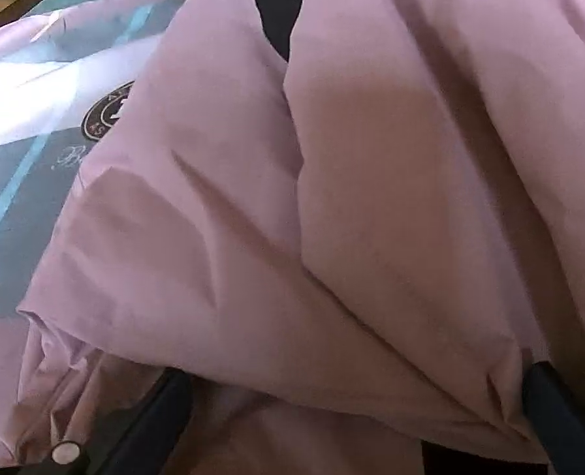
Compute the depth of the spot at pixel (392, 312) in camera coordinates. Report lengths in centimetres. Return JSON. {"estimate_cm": 9.1}
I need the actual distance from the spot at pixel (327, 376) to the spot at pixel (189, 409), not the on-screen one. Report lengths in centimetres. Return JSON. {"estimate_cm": 4.1}
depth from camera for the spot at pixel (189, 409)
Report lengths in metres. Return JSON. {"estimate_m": 0.101}
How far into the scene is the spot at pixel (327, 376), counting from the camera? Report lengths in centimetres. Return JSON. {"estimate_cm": 9.2}
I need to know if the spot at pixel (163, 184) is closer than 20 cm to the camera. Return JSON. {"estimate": true}
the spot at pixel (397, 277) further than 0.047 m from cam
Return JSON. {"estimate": true}
